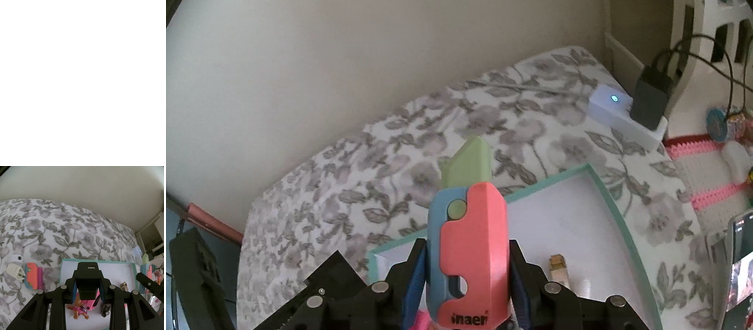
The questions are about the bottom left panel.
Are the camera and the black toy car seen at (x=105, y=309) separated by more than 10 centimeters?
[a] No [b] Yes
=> [b] Yes
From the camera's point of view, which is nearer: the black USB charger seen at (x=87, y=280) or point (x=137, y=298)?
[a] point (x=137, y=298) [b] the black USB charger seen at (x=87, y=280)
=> [a] point (x=137, y=298)
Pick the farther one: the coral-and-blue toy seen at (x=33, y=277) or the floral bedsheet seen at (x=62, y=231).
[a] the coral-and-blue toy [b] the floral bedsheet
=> [b] the floral bedsheet
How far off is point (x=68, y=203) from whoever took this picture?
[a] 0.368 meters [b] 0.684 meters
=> [a] 0.368 meters
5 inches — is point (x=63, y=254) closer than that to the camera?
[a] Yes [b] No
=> [b] No
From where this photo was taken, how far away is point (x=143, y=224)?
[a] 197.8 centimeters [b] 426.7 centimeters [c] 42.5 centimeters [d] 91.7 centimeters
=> [c] 42.5 centimeters
